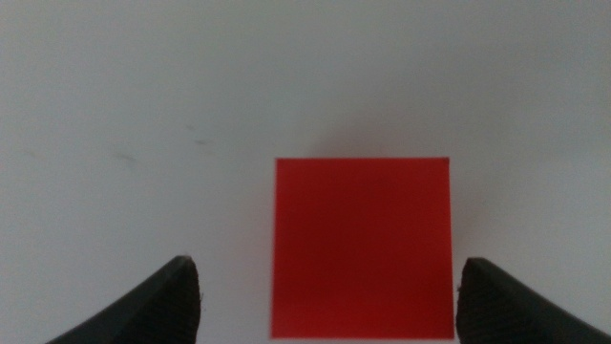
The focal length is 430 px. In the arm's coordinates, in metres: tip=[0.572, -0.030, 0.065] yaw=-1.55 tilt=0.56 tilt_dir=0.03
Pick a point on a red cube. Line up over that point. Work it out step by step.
Red cube: pixel (361, 246)
Spot straight below the gripper: (325, 290)
Offset right in the picture ≈ 0.010 m
Offset up in the picture ≈ 0.013 m
Picture right, in the arm's axes = (cos(yaw), sin(yaw)) = (cos(-1.55), sin(-1.55)) = (0.021, -1.000)
Picture up, in the arm's axes = (-sin(yaw), cos(yaw)) = (1.000, 0.021)
Move = offset right × picture right + offset up × picture up = 0.010 × (0.021, -1.000) + 0.013 × (1.000, 0.021) = (0.013, -0.010) m
Target = tip + move = (0.572, -0.030) + (0.013, -0.010) = (0.585, -0.040) m
Distance to move = √(0.013² + (-0.010)²) = 0.016 m
Lined up before the move (within 0.02 m)? 0.016 < 0.02, so yes
